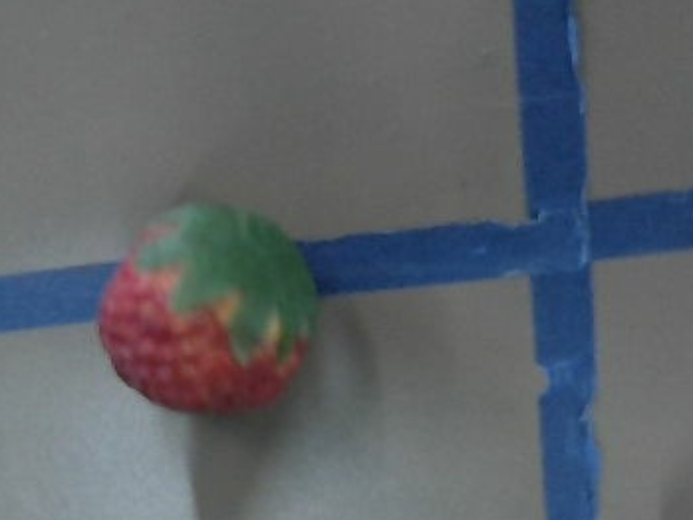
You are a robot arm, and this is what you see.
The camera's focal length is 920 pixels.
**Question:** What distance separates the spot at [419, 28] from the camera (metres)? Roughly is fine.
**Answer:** 0.14

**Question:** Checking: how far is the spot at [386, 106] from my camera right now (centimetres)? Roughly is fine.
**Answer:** 15

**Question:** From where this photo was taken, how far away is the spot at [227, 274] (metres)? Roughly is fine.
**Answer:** 0.14

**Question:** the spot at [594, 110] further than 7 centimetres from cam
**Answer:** Yes

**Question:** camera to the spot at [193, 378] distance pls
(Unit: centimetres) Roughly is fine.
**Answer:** 14

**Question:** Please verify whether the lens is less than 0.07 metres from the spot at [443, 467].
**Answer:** No

